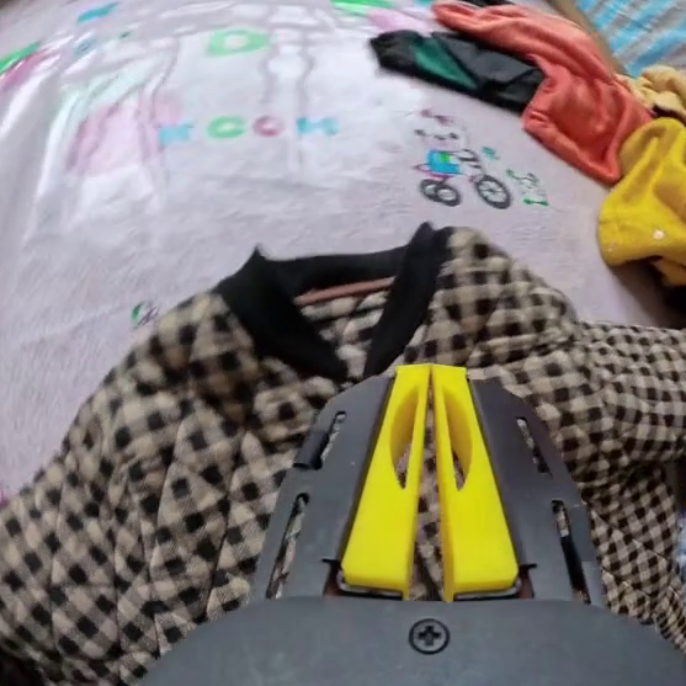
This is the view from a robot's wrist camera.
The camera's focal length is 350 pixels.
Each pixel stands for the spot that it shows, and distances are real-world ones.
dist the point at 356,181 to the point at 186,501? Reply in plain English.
Close to 290mm.

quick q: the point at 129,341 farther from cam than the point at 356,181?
no

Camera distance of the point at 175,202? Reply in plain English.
Its depth is about 275mm.

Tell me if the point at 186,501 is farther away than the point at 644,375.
no

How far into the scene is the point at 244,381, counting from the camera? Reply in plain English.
The camera is 204mm from the point at 244,381.

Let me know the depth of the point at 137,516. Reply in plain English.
Depth: 169mm.

